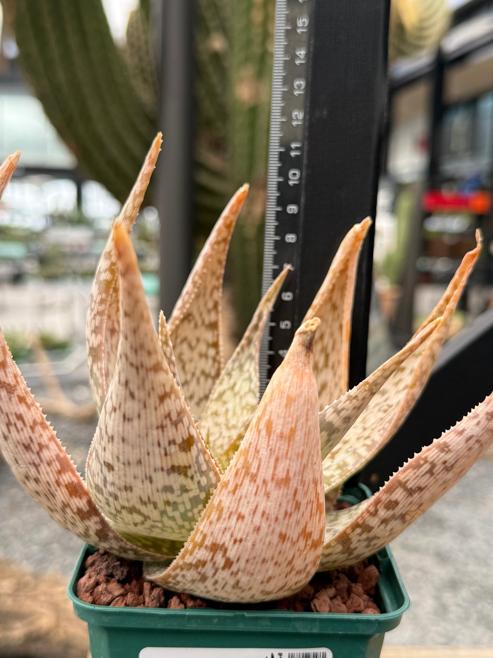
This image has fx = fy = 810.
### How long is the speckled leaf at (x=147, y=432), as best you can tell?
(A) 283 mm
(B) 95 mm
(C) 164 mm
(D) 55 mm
(B)

